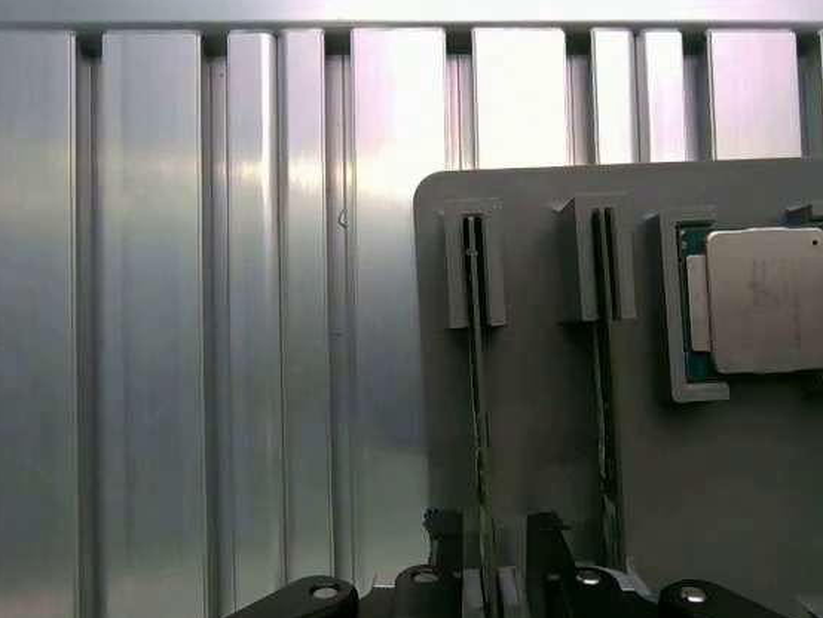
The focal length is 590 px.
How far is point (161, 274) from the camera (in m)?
0.185
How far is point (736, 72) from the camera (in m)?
0.196
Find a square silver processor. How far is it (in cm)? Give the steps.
Position in the image: (770, 274)
Edges: (767, 229), (774, 372)
Apparent size = √((774 - 767)² + (372 - 229)²) = 143 px
True size ≈ 4.2 cm
Depth = focal length · true size / apparent size = 590 · 4.2 / 143 = 17.3 cm
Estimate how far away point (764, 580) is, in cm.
18.3
